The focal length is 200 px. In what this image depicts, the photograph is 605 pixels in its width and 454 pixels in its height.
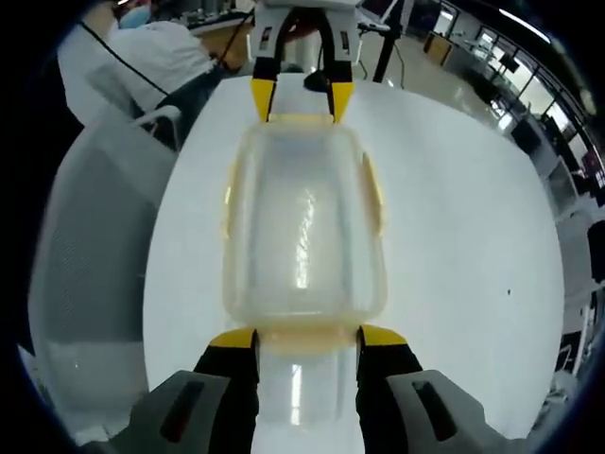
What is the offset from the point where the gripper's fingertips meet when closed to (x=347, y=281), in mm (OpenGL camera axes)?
(29, 9, -57)

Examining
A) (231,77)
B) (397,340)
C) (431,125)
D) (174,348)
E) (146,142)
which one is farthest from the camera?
(231,77)

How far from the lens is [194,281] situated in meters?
0.21

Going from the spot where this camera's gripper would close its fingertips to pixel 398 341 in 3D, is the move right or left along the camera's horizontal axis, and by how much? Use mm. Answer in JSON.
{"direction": "right", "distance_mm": 34}

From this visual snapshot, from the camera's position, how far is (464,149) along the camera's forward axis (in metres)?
0.31

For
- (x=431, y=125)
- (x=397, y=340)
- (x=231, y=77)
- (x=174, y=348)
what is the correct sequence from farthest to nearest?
(x=231, y=77)
(x=431, y=125)
(x=174, y=348)
(x=397, y=340)

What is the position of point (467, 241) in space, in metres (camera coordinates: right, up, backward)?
(0.254, -0.013, -0.239)

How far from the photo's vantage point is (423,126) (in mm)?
320

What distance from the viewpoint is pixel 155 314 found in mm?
188

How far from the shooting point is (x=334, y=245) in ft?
0.64

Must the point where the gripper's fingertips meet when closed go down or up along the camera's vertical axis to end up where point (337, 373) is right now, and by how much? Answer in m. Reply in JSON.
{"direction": "down", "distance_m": 0.099}

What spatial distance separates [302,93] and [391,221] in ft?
0.99

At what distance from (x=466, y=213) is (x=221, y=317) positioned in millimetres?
390

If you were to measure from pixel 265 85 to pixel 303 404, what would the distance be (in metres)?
0.33

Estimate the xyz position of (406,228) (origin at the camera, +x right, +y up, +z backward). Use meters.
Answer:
(0.132, 0.006, -0.240)

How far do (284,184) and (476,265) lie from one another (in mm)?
311

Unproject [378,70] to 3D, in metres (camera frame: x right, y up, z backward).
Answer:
(0.259, 0.579, -0.501)

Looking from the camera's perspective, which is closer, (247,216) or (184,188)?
(247,216)

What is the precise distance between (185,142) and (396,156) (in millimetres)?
357

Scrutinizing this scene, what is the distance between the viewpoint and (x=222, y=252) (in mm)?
220

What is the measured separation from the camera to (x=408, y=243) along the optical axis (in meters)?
0.23

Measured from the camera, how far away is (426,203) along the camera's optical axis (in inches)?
10.04

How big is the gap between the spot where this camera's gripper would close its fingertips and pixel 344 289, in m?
0.06

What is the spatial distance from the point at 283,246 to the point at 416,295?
17.2 cm

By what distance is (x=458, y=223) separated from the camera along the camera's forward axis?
24.8 cm

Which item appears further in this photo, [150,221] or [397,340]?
[150,221]

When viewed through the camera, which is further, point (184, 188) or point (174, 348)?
point (184, 188)
